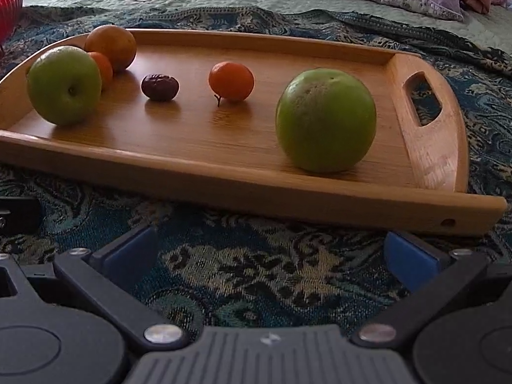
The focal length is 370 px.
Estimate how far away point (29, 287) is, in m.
0.06
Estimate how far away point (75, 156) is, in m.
0.18
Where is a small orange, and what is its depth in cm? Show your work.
Location: (231, 80)
Edge pixels: (209, 83), (253, 79)
Size in the image = sqrt((253 - 209)**2 + (83 - 79)**2) = 44 px
Actual size ~ 3.3 cm
Distance = focal length * actual size / size in the image = 370 * 3.3 / 44 = 27.8 cm
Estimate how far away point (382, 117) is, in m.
0.27
